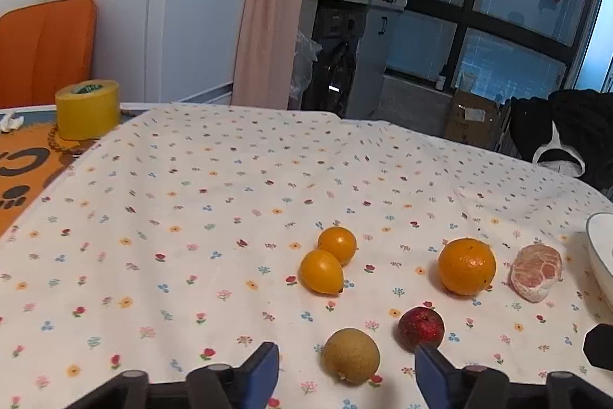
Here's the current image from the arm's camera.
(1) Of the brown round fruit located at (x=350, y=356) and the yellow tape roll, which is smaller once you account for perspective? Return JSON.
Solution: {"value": "brown round fruit"}
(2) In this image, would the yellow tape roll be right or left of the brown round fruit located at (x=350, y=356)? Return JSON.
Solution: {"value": "left"}
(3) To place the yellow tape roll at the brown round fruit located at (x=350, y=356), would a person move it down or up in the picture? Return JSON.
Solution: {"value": "down"}
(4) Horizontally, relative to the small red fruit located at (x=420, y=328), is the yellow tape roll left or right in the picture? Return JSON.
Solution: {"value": "left"}
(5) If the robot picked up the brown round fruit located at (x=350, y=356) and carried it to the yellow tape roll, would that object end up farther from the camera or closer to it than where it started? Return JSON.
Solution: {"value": "farther"}
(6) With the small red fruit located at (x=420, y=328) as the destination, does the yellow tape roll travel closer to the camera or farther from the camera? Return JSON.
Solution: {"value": "closer"}
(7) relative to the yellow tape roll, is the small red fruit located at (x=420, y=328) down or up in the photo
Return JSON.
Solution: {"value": "down"}
